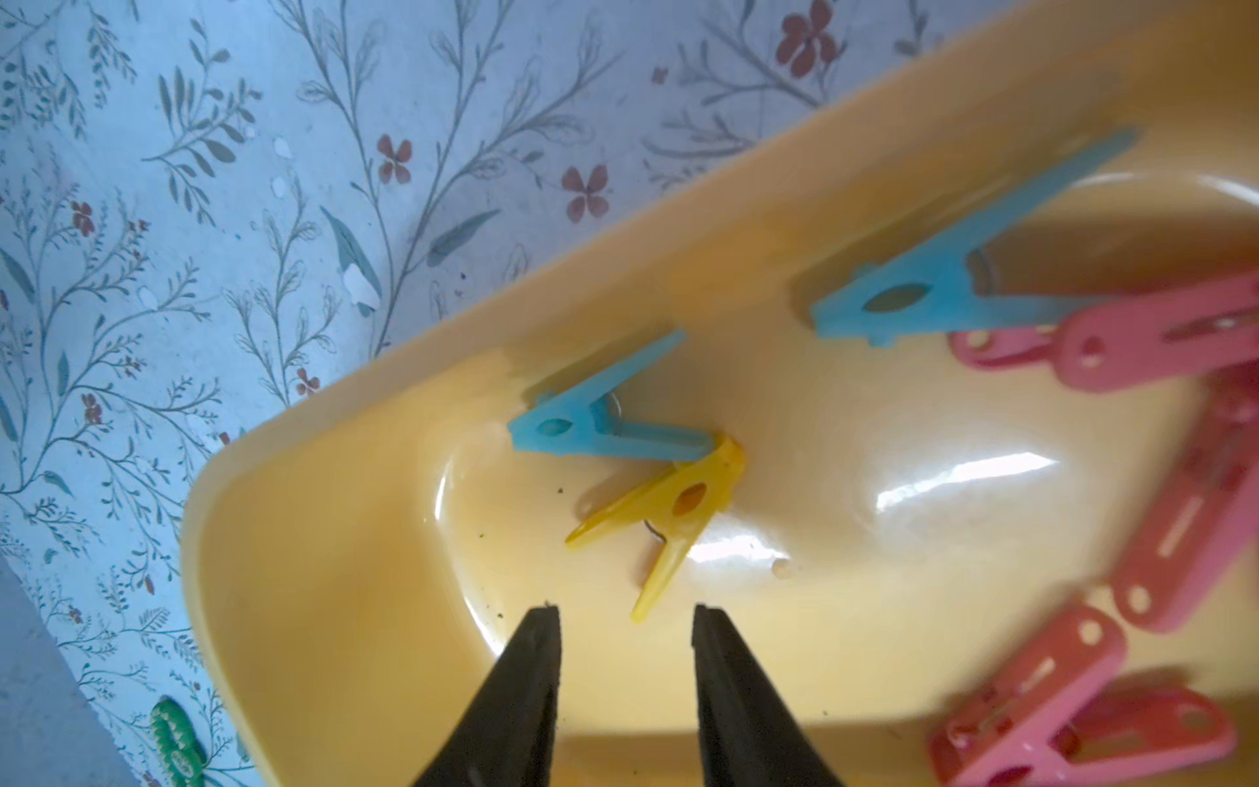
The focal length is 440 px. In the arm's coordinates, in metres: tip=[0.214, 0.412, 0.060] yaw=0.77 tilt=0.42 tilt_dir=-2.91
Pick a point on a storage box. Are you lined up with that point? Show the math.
Storage box: pixel (306, 546)
Going straight down, the gripper lands at: (670, 544)
Error right in the image ≈ -0.090 m
Error up in the image ≈ 0.004 m
Image right, in the arm's axes = (cos(yaw), sin(yaw)) = (cos(0.77), sin(0.77)) = (0.718, 0.696)
Image up, in the arm's axes = (-sin(yaw), cos(yaw)) = (-0.696, 0.718)
Move = error right × image right + error up × image up = -0.090 × (0.718, 0.696) + 0.004 × (-0.696, 0.718) = (-0.067, -0.060) m
New position = tip + move = (0.214, 0.412) + (-0.067, -0.060) = (0.147, 0.352) m
Length of the move = √((-0.067)² + (-0.060)²) = 0.090 m
Lined up (within 0.02 m)? 0.090 ≥ 0.02, so no
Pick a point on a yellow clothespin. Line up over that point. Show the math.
Yellow clothespin: pixel (689, 501)
Going straight down, the gripper lands at: (670, 544)
Error right in the image ≈ 0.006 m
Error up in the image ≈ 0.015 m
Image right, in the arm's axes = (cos(yaw), sin(yaw)) = (cos(0.77), sin(0.77)) = (0.718, 0.696)
Image up, in the arm's axes = (-sin(yaw), cos(yaw)) = (-0.696, 0.718)
Move = error right × image right + error up × image up = 0.006 × (0.718, 0.696) + 0.015 × (-0.696, 0.718) = (-0.006, 0.015) m
New position = tip + move = (0.214, 0.412) + (-0.006, 0.015) = (0.208, 0.427) m
Length of the move = √((-0.006)² + 0.015²) = 0.016 m
Lined up before moving (within 0.02 m)? 0.016 < 0.02, so yes
